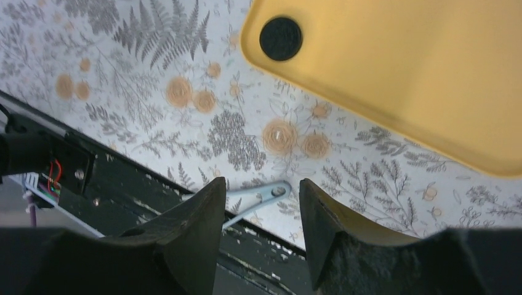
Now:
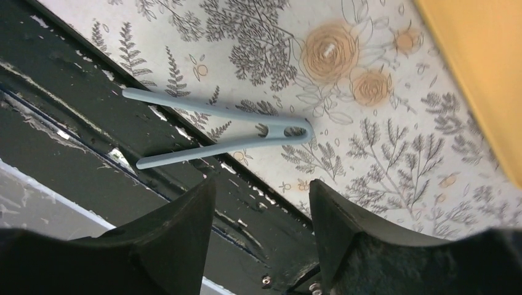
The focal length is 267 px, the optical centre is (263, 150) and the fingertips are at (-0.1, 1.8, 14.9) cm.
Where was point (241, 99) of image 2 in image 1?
[241, 182]
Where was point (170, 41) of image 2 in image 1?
[199, 163]
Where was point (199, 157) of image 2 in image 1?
[228, 225]
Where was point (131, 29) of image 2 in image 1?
[182, 165]
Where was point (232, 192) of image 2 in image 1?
[259, 250]
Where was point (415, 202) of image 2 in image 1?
[412, 222]
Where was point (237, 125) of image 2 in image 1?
[245, 199]
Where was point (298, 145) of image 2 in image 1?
[287, 200]
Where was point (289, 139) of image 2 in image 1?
[276, 197]
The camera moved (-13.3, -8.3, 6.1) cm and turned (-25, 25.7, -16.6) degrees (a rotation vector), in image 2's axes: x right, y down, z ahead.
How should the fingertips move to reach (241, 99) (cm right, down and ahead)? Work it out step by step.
Match in image 1: (241, 182)
Lens distortion: small
Without the rotation = (241, 182) rotated by (25, -25.7, 16.6) degrees = (110, 27)
Disparity in x = 110 − 241 = -131 px
Pixels from centre = 110 − 263 = -153 px
Depth = (focal length × move right − pixels from centre × move ahead) / disparity = (267 × (-13.3) − (-153) × 6.1) / (-131) = (-3551.1 − (-933.3)) / (-131) = -2617.8 / (-131) = 20.0 cm
Right of the camera = (x − centre x) × depth / focal length = (241 − 263) × 20.0 / 267 = -1.6 cm
Down from the camera = (y − centre y) × depth / focal length = (99 − 150) × 20.0 / 267 = -3.8 cm
Offset = (right, down, depth) − fingertips = (-1.6, -3.8, 20.0) − (-0.1, 1.8, 14.9) = (-1.5, -5.6, 5.1) cm
Would the fingertips close on that exact spot? no
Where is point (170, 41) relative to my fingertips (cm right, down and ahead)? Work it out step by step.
Match in image 1: (199, 163)
Lens distortion: small
Without the rotation = (199, 163) rotated by (25, -25.7, 16.6) degrees = (47, -23)
Disparity in x = 47 − 170 = -123 px
Pixels from centre = 47 − 263 = -216 px
Depth = (focal length × move right − pixels from centre × move ahead) / disparity = (267 × (-13.3) − (-216) × 6.1) / (-123) = (-3551.1 − (-1317.6)) / (-123) = -2233.5 / (-123) = 18.2 cm
Right of the camera = (x − centre x) × depth / focal length = (170 − 263) × 18.2 / 267 = -6.3 cm
Down from the camera = (y − centre y) × depth / focal length = (41 − 150) × 18.2 / 267 = -7.4 cm
Offset = (right, down, depth) − fingertips = (-6.3, -7.4, 18.2) − (-0.1, 1.8, 14.9) = (-6.2, -9.2, 3.3) cm
Would the fingertips close on that exact spot? no
